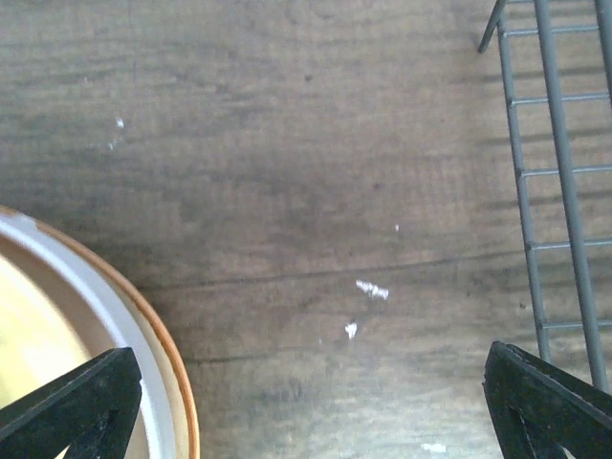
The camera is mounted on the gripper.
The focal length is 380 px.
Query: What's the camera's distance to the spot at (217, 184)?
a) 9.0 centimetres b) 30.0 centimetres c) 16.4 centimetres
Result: c
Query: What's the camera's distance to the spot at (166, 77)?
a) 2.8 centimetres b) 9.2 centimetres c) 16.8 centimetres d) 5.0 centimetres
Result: c
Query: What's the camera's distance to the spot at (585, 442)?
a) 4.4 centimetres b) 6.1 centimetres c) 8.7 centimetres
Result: b
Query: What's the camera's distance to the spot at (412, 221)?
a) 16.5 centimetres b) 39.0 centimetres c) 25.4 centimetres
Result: a
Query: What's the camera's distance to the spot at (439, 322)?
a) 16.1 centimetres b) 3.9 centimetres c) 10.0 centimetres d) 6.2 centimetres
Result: a
